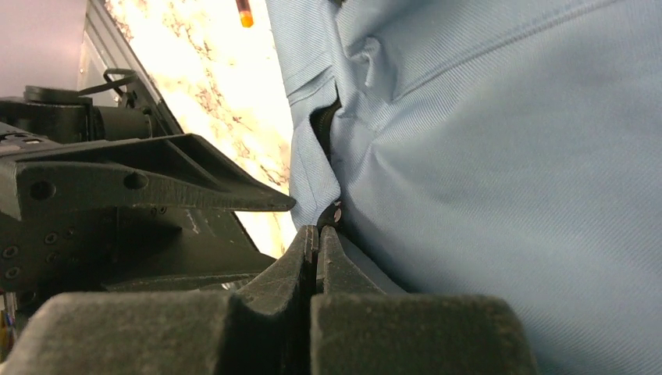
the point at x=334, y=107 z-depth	21.0 cm
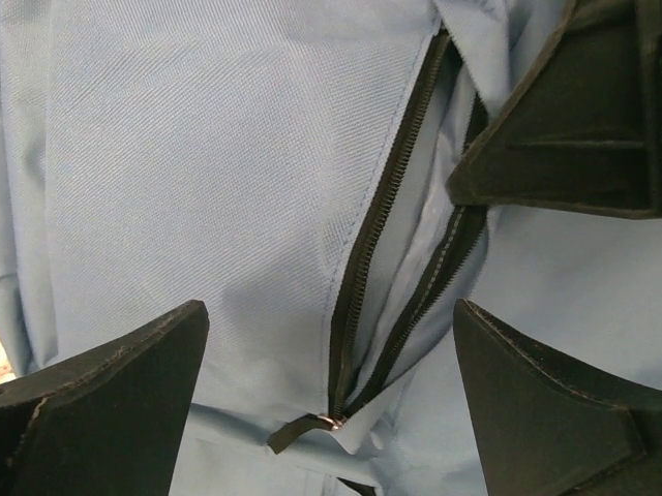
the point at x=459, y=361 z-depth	13.9 cm
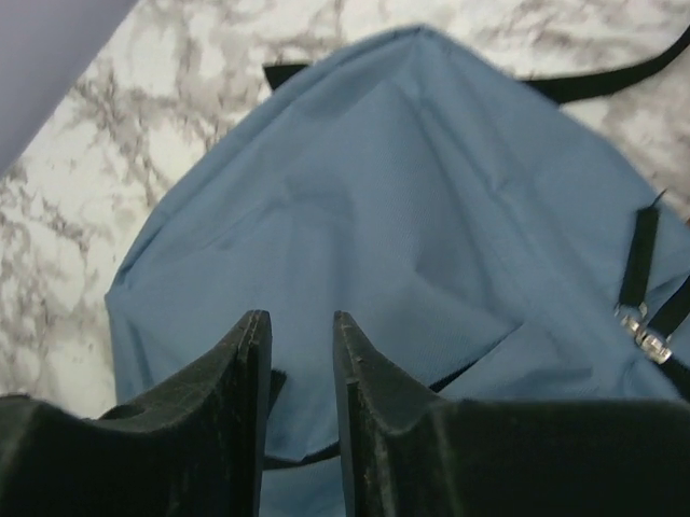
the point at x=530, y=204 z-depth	23.4 cm
